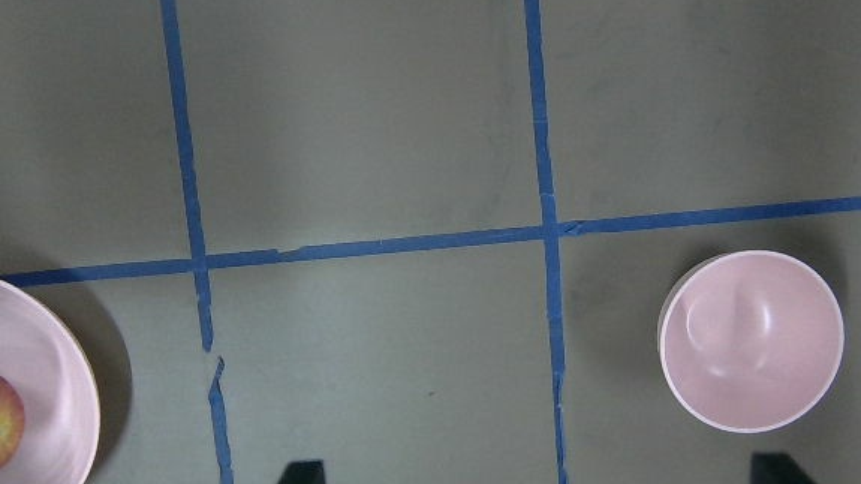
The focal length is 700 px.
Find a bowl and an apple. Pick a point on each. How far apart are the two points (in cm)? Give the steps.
Bowl: at (750, 321), depth ≈ 49.9 cm
Apple: at (11, 406), depth ≈ 46.1 cm
Difference across the image ≈ 51.0 cm
Depth difference = 49.9 - 46.1 = 3.8 cm
Total distance = √(difference across the image² + depth difference²) = √(51.0² + 3.8²) = 51.1 cm
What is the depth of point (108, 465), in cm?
49.4
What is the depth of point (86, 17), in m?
0.467
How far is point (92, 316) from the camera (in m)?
0.484
